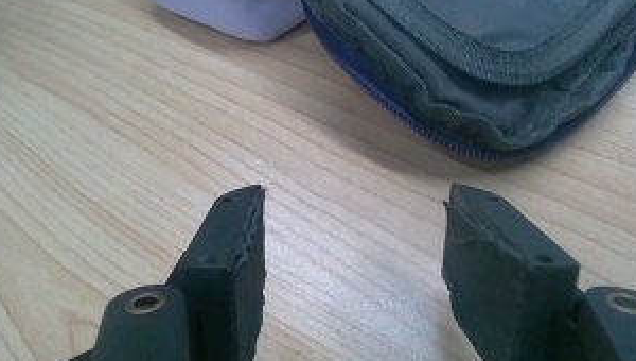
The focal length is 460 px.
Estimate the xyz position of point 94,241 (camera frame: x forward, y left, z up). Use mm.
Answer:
(152, 74, -20)

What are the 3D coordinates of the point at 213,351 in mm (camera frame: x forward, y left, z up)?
(72, 17, -27)

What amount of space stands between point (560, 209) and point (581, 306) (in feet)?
0.241

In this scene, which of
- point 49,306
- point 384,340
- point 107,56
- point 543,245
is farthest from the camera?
point 107,56

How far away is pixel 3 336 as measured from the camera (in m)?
0.135

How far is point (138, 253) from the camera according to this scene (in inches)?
5.75

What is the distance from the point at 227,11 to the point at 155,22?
0.193ft

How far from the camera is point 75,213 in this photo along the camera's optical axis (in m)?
0.161

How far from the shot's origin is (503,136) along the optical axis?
0.132m

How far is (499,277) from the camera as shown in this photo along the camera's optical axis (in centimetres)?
7.5

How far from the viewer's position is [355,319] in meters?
0.122

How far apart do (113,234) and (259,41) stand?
0.342 feet

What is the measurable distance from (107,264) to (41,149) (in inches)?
2.80

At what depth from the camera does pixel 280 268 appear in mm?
135

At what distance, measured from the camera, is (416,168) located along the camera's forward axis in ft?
0.489

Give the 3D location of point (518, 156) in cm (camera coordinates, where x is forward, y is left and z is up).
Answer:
(13.5, -5.9, 0.7)

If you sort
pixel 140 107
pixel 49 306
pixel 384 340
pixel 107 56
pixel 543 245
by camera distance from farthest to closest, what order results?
pixel 107 56 → pixel 140 107 → pixel 49 306 → pixel 384 340 → pixel 543 245

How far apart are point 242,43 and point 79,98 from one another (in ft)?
0.247

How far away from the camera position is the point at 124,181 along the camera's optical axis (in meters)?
0.167

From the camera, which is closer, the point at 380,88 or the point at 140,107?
the point at 380,88

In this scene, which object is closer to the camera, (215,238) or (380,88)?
(215,238)

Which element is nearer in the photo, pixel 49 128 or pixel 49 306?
pixel 49 306
